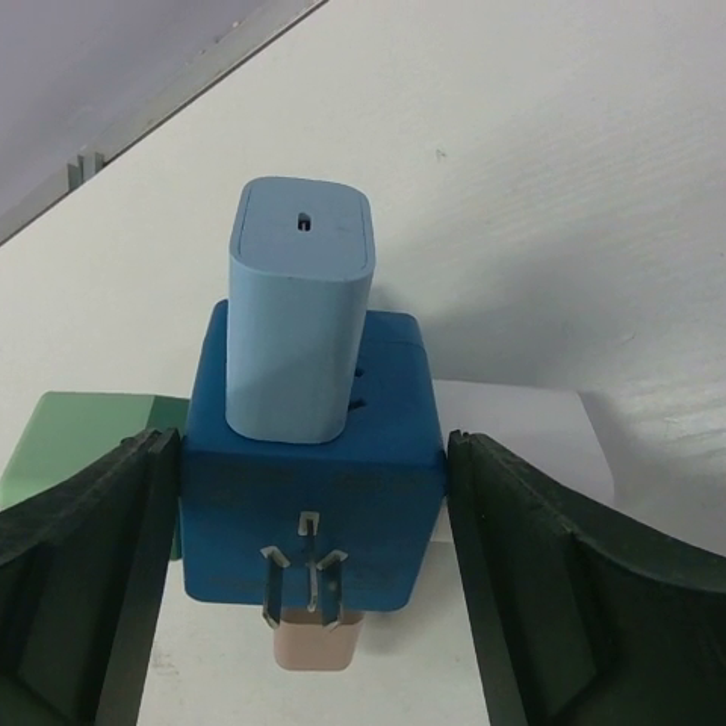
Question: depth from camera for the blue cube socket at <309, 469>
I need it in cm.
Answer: 13.1 cm.

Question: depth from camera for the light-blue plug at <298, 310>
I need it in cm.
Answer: 11.3 cm.

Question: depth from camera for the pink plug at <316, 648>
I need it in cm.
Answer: 18.6 cm.

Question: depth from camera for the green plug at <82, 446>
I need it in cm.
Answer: 16.3 cm.

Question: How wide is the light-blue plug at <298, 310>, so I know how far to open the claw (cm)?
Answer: 2.5 cm.

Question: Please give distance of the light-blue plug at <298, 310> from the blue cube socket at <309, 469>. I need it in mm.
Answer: 35 mm.

